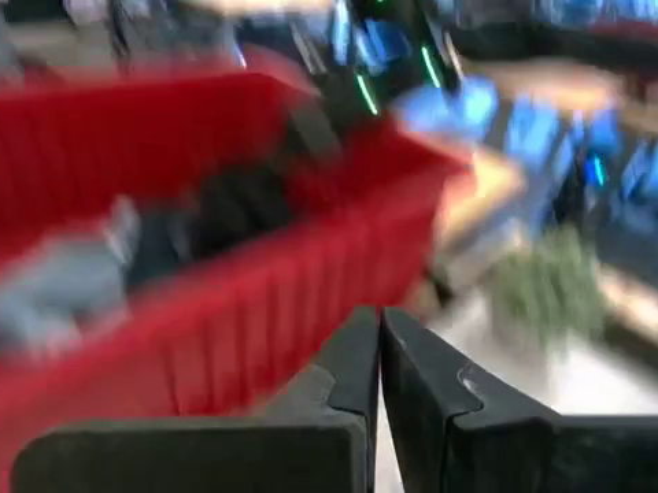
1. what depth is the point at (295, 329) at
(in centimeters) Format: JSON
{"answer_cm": 41.3}
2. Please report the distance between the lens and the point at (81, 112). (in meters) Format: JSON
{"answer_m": 0.558}
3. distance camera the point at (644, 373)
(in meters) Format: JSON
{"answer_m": 0.561}
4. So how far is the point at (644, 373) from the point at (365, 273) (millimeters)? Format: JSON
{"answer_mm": 412}
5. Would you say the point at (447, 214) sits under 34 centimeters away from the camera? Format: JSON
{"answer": false}
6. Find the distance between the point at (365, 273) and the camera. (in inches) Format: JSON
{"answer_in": 17.8}
